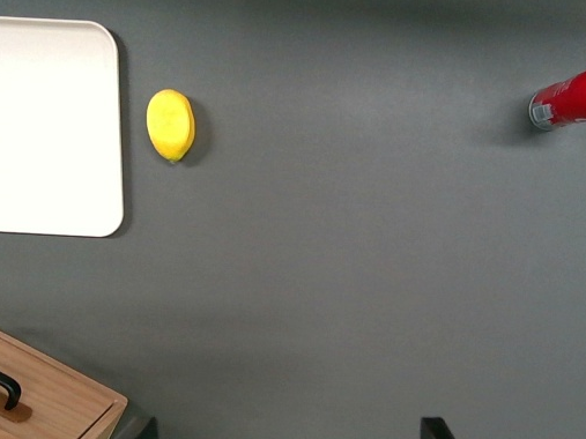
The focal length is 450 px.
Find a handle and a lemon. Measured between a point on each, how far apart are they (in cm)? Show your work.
Handle: at (5, 381), depth ≈ 51.9 cm
Lemon: at (170, 119), depth ≈ 54.3 cm
Gap across the image ≈ 36.8 cm
Depth gap = 54.3 - 51.9 = 2.4 cm
Distance = sqrt(gap across the image^2 + depth gap^2) = sqrt(36.8^2 + 2.4^2) = 36.9 cm
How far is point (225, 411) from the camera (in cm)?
66.4
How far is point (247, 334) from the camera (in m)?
0.64
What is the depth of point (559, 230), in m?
0.61
